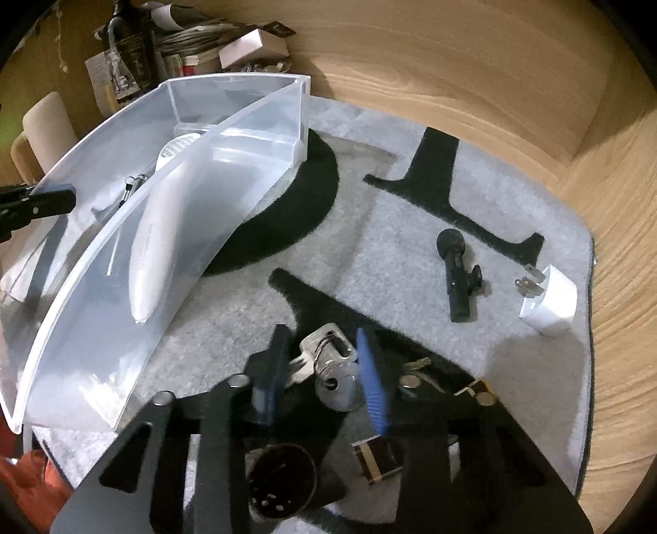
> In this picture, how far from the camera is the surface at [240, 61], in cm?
about 24.0 centimetres
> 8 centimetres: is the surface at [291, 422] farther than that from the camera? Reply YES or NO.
YES
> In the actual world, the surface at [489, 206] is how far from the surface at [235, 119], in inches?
about 8.3 inches
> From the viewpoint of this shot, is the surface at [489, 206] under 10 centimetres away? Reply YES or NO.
NO
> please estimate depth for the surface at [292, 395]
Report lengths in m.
about 0.108 metres
